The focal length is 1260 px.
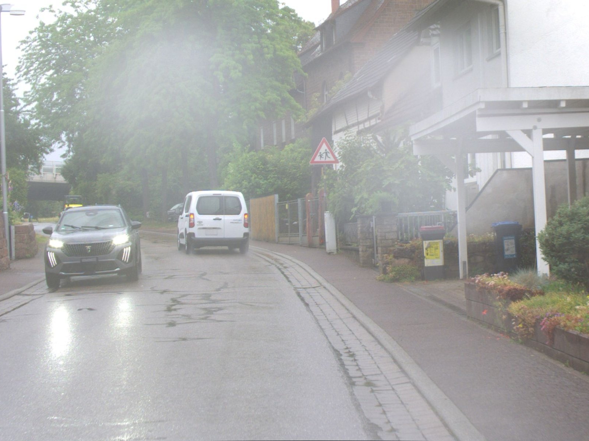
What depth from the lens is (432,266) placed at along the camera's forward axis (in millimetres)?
21936

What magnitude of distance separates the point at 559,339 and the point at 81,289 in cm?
1333

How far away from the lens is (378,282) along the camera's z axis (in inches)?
877

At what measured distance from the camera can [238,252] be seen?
35.0 meters

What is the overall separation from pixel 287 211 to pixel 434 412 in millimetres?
34294

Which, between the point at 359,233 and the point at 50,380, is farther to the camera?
the point at 359,233

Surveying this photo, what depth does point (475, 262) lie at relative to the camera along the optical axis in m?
21.1

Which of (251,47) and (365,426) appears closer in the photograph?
(365,426)

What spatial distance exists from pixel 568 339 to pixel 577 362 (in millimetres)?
419

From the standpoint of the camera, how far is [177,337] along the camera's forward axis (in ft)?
45.5

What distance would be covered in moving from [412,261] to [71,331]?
27.4 ft

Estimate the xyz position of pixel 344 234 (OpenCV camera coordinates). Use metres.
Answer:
(1.29, 0.35, 32.40)

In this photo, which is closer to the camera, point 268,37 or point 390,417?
point 390,417

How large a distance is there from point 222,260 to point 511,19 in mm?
9332

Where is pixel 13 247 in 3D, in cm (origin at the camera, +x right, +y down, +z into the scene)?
(-670, 65, 3023)

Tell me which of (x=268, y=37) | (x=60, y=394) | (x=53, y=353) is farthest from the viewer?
(x=268, y=37)

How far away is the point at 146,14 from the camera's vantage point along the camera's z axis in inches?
2738

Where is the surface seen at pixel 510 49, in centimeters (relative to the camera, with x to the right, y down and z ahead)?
(474, -375, 2766)

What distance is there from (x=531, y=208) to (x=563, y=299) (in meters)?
9.89

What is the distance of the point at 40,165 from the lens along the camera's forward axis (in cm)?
5688

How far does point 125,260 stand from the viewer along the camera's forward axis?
81.0 ft

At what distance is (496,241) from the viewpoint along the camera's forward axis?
72.3 ft

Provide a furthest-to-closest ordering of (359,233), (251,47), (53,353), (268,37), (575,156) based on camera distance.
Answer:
(251,47)
(268,37)
(359,233)
(575,156)
(53,353)
